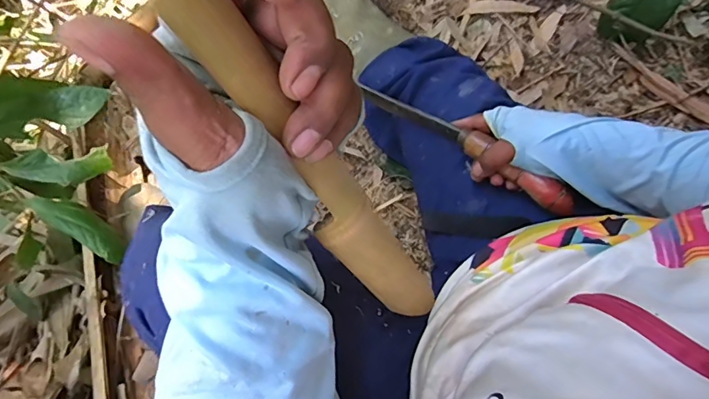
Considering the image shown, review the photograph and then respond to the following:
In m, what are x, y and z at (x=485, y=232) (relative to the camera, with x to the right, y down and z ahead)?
(0.147, 0.037, 0.529)

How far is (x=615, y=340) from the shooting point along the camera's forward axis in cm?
22.9

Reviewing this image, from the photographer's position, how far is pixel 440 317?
360mm

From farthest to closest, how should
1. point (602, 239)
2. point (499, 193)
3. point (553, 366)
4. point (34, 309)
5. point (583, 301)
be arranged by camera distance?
point (34, 309) > point (499, 193) > point (602, 239) > point (583, 301) > point (553, 366)

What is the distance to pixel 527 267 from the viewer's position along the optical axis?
1.092 feet

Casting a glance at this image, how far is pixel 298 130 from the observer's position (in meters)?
0.193

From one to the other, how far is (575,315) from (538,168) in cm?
24.9

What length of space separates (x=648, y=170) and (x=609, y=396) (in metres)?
0.299

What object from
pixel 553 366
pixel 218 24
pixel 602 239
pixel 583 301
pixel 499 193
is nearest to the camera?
pixel 218 24

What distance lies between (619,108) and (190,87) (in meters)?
0.755

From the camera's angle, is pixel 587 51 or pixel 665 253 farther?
pixel 587 51

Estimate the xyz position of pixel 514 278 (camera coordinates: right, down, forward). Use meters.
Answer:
(0.114, 0.056, 0.333)

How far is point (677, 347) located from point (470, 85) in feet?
1.505

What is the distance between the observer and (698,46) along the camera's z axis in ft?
2.504

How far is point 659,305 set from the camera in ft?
0.778

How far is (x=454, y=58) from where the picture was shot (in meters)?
0.665

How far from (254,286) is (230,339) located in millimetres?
31

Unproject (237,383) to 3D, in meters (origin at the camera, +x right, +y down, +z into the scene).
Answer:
(-0.057, 0.089, 0.227)

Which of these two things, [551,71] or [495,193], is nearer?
[495,193]

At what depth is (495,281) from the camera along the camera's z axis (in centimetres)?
34.3

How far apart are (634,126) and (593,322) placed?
276mm

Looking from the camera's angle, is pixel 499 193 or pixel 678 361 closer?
pixel 678 361

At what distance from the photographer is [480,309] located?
332 mm
